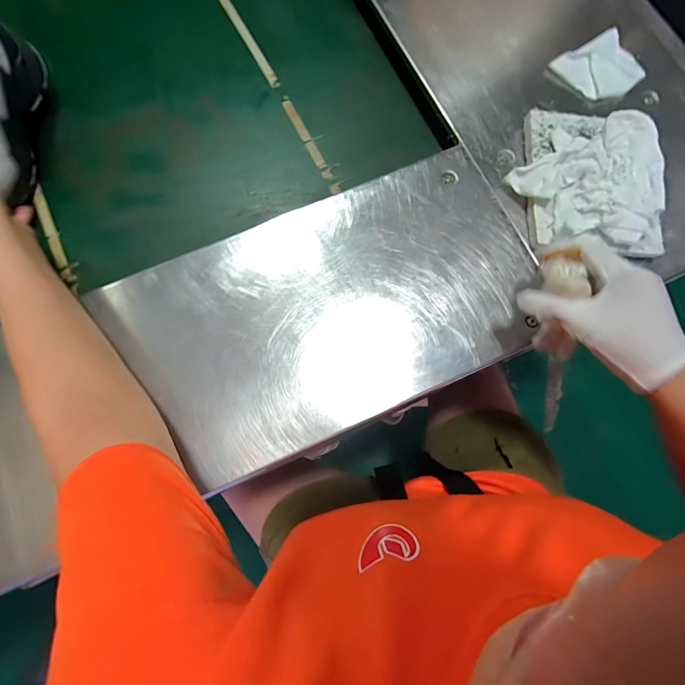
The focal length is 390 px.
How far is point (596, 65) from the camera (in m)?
0.459
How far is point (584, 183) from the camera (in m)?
0.394
